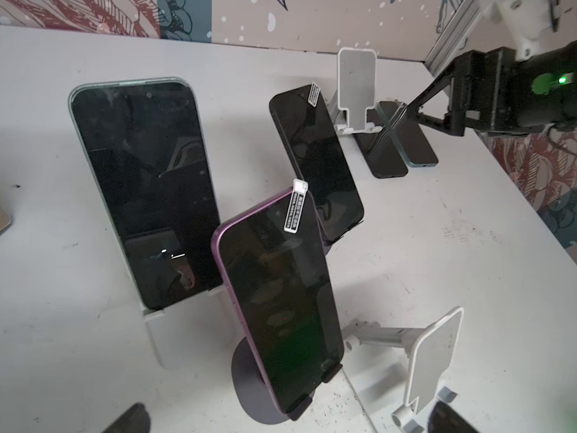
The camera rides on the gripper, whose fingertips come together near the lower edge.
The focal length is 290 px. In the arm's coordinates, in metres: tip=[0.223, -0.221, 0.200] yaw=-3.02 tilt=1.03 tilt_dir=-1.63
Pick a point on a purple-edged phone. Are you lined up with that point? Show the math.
Purple-edged phone: at (273, 268)
Spot straight below the gripper: (220, 429)
Gap right in the picture ~ 0.008 m
Gap up in the picture ~ 0.078 m
Picture right, in the arm's axes = (cos(yaw), sin(yaw)) = (cos(-3.02), sin(-3.02)) = (-0.993, -0.121)
Picture up, in the arm's axes = (-sin(yaw), cos(yaw)) = (0.121, -0.993)
Move = gap right * picture right + gap up * picture up = 0.008 * (-0.993, -0.121) + 0.078 * (0.121, -0.993) = (0.001, -0.078) m
Goal = tip + move = (0.223, -0.221) + (0.001, -0.078) = (0.224, -0.299) m
Length of the move = sqrt(0.001**2 + (-0.078)**2) = 0.078 m
Lined up (within 0.02 m)? 0.078 >= 0.02, so no
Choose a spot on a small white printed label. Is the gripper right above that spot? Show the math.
Small white printed label: at (298, 191)
Spot straight below the gripper: (220, 429)
Gap right in the picture ~ 0.017 m
Gap up in the picture ~ 0.115 m
Picture right, in the arm's axes = (cos(yaw), sin(yaw)) = (cos(-3.02), sin(-3.02)) = (-0.993, -0.121)
Picture up, in the arm's axes = (-sin(yaw), cos(yaw)) = (0.121, -0.993)
Move = gap right * picture right + gap up * picture up = 0.017 * (-0.993, -0.121) + 0.115 * (0.121, -0.993) = (-0.003, -0.116) m
Goal = tip + move = (0.223, -0.221) + (-0.003, -0.116) = (0.220, -0.337) m
Length of the move = sqrt((-0.003)**2 + (-0.116)**2) = 0.116 m
Lined up (within 0.02 m)? 0.116 >= 0.02, so no
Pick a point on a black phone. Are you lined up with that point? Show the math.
Black phone: at (136, 120)
Spot straight below the gripper: (220, 429)
Gap right in the picture ~ -0.083 m
Gap up in the picture ~ 0.150 m
Picture right, in the arm's axes = (cos(yaw), sin(yaw)) = (cos(-3.02), sin(-3.02)) = (-0.993, -0.121)
Picture up, in the arm's axes = (-sin(yaw), cos(yaw)) = (0.121, -0.993)
Move = gap right * picture right + gap up * picture up = -0.083 * (-0.993, -0.121) + 0.150 * (0.121, -0.993) = (0.101, -0.139) m
Goal = tip + move = (0.223, -0.221) + (0.101, -0.139) = (0.324, -0.360) m
Length of the move = sqrt(0.101**2 + (-0.139)**2) = 0.172 m
Lined up (within 0.02 m)? 0.172 >= 0.02, so no
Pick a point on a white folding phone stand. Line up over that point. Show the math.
White folding phone stand: at (384, 378)
Spot straight below the gripper: (220, 429)
Gap right in the picture ~ 0.169 m
Gap up in the picture ~ 0.044 m
Picture right, in the arm's axes = (cos(yaw), sin(yaw)) = (cos(-3.02), sin(-3.02)) = (-0.993, -0.121)
Picture up, in the arm's axes = (-sin(yaw), cos(yaw)) = (0.121, -0.993)
Move = gap right * picture right + gap up * picture up = 0.169 * (-0.993, -0.121) + 0.044 * (0.121, -0.993) = (-0.162, -0.064) m
Goal = tip + move = (0.223, -0.221) + (-0.162, -0.064) = (0.061, -0.285) m
Length of the move = sqrt((-0.162)**2 + (-0.064)**2) = 0.174 m
Lined up to begin with (within 0.02 m)? 0.174 >= 0.02, so no
